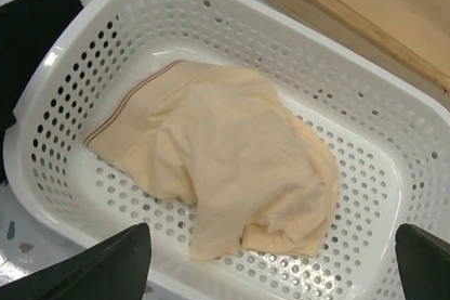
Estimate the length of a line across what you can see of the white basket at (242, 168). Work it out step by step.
True size ~ 24.1 cm
Endpoints: (179, 293), (313, 31)
Size in the image = sqrt((313 - 179)**2 + (293 - 31)**2) = 294 px
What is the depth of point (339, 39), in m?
0.45
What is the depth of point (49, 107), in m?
0.33
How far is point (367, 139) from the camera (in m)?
0.44
